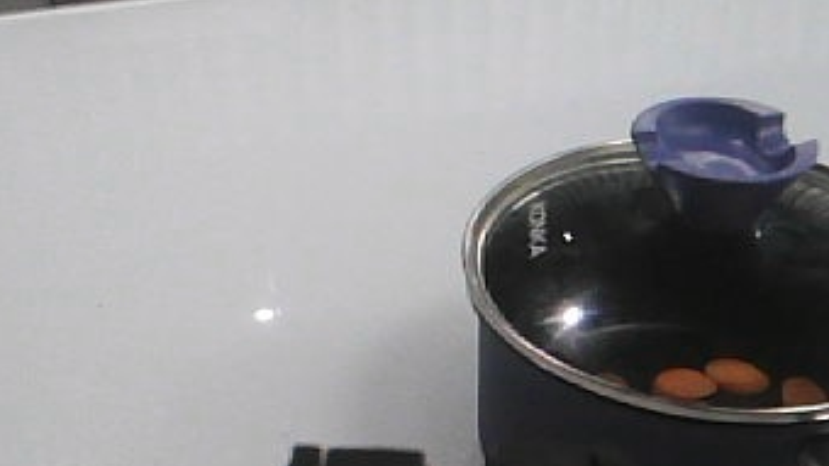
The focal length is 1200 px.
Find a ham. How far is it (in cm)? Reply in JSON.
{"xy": [737, 376], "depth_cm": 46.3}
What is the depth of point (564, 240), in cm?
47.3
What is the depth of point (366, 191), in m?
0.634
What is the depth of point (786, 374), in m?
0.444
